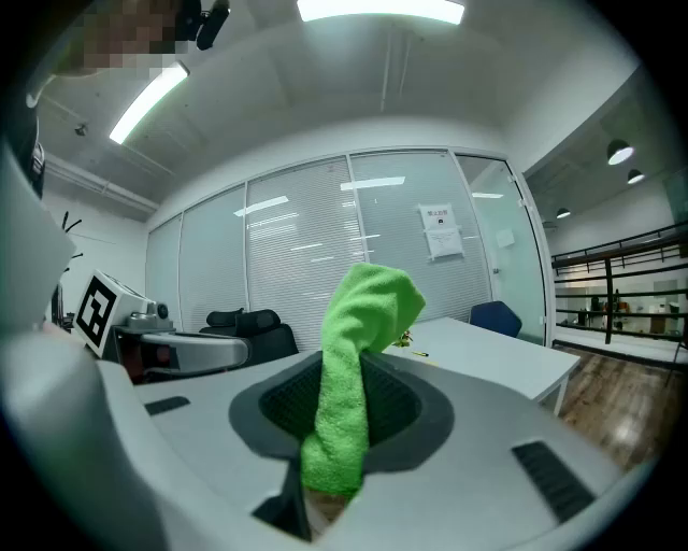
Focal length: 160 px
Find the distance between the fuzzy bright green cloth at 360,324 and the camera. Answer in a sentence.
Its depth is about 0.11 m.
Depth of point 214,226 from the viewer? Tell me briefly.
Estimated at 1.46 m.
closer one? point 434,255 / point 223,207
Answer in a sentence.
That would be point 434,255.
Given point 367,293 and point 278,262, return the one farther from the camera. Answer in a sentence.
Point 278,262 is the more distant one.
